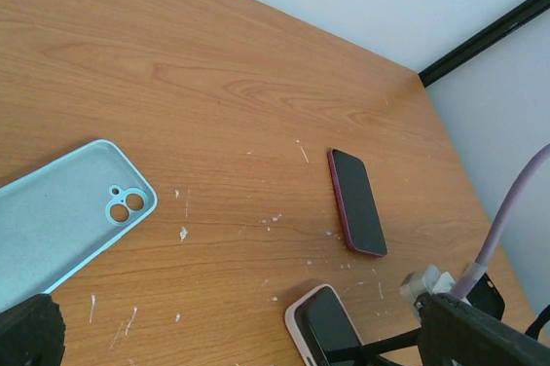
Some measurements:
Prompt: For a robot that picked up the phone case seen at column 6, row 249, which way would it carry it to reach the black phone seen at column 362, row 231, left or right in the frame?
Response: Right.

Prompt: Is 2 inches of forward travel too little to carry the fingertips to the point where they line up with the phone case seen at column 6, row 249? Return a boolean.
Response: True

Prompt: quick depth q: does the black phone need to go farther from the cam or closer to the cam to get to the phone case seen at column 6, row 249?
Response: Closer.

